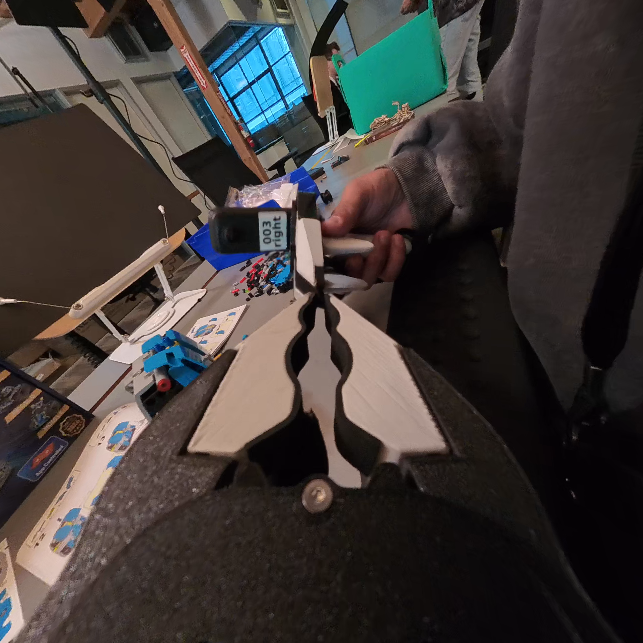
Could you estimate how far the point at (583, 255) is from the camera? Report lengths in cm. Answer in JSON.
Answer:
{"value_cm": 11.5}
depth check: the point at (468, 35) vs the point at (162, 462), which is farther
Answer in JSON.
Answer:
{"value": "point at (468, 35)"}
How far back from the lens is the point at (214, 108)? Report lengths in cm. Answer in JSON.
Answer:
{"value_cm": 376.9}
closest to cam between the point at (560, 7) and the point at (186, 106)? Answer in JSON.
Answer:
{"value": "point at (560, 7)"}
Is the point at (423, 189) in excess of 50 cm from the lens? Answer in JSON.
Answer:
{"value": false}
